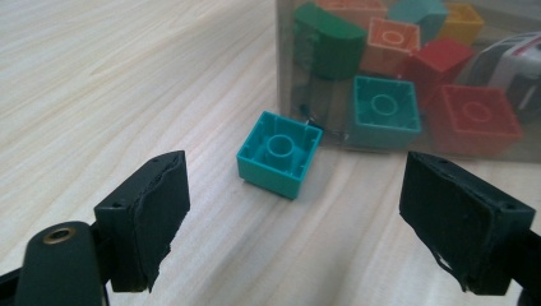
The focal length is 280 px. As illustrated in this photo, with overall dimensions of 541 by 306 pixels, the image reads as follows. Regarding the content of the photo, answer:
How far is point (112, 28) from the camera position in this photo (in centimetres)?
22.4

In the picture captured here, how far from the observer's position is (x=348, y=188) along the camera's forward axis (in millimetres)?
145

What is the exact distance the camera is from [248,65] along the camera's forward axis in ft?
0.656

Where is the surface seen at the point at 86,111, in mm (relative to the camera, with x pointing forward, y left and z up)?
(171, 114, 26)

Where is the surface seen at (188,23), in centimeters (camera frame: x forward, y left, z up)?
(23.0, 6.9, 10.8)

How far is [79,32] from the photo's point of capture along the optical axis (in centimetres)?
22.0

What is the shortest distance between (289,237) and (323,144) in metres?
0.058

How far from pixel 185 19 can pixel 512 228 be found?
250 millimetres

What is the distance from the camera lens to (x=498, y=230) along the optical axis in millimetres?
61

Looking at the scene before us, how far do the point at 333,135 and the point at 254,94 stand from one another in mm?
61

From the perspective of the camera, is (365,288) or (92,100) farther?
(92,100)

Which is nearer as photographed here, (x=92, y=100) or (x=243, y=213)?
(x=243, y=213)

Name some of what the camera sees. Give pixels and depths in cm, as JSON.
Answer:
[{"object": "teal block", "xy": [281, 153], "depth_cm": 13.9}]

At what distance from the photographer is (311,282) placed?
0.118 metres

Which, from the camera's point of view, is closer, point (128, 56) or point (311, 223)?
point (311, 223)

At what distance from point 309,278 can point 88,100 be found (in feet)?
0.558

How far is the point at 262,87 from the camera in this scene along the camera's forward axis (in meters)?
0.187

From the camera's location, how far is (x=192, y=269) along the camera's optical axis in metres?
0.120
